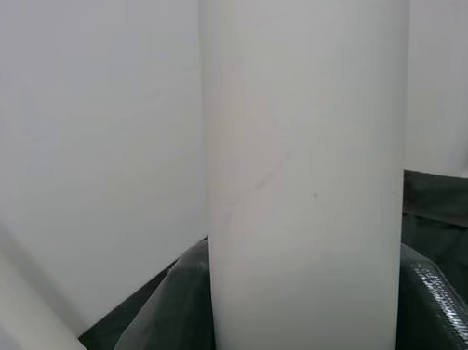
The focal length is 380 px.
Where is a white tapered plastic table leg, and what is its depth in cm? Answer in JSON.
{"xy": [304, 75], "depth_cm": 5.6}
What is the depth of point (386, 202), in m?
0.061
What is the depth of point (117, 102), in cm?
44.0
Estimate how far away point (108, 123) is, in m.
0.438
